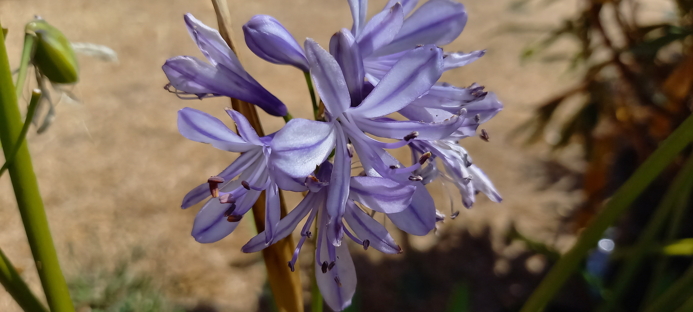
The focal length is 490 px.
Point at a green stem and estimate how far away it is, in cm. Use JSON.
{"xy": [24, 63], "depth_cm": 14.9}
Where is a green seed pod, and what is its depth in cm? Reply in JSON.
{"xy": [53, 53], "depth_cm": 16.3}
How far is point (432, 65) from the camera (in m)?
0.129
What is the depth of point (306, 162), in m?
0.124
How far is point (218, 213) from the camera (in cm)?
14.9
